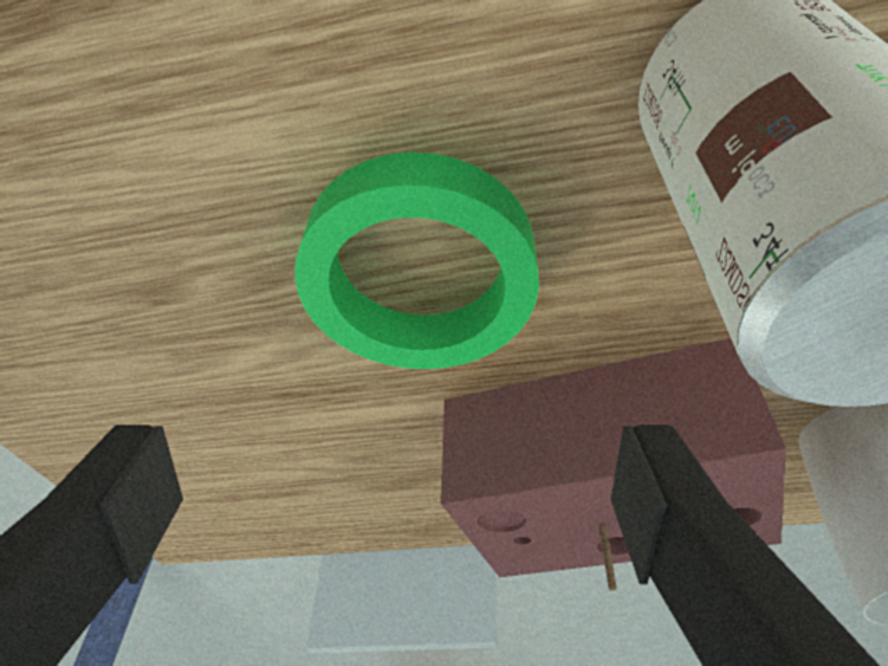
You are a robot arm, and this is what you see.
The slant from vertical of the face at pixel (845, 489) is 3 deg.
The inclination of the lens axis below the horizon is 44 deg.
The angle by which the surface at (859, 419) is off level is 83 deg.
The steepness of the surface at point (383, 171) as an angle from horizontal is 90 deg.
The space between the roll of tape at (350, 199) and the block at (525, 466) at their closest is 5.2 centimeters.
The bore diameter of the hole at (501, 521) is 2.6 centimeters.
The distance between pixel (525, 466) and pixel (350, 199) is 16.0 centimeters.
